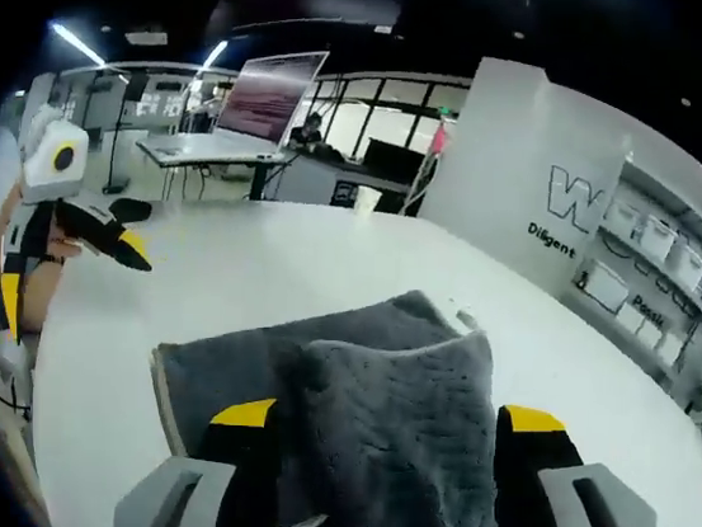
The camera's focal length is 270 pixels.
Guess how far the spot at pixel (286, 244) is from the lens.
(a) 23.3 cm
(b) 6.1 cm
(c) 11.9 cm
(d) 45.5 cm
(d) 45.5 cm

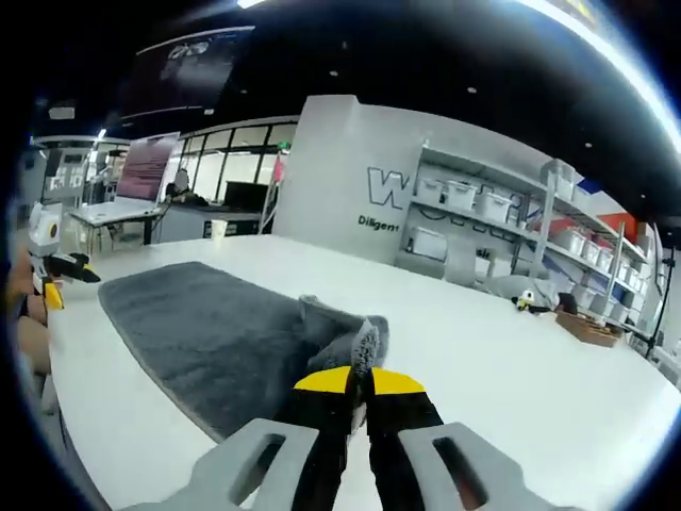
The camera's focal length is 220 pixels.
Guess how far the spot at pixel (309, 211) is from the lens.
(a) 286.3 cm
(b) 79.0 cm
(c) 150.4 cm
(a) 286.3 cm

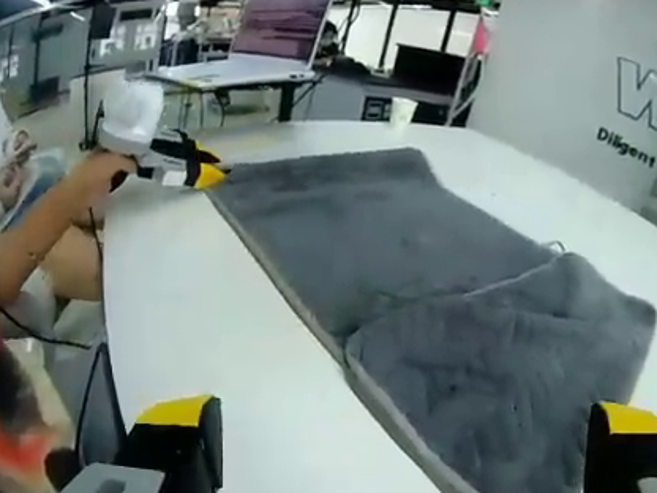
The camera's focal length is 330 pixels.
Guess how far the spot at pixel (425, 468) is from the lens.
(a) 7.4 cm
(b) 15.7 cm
(b) 15.7 cm

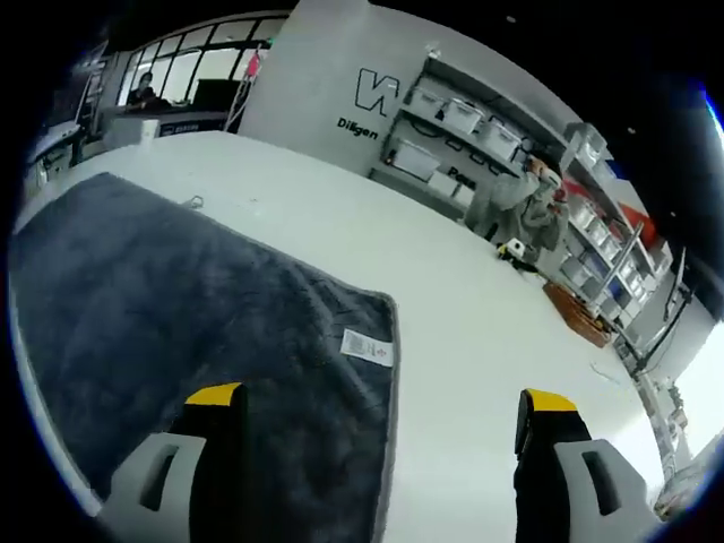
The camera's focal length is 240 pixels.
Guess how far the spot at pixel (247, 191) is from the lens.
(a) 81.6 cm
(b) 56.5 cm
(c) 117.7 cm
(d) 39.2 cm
(d) 39.2 cm

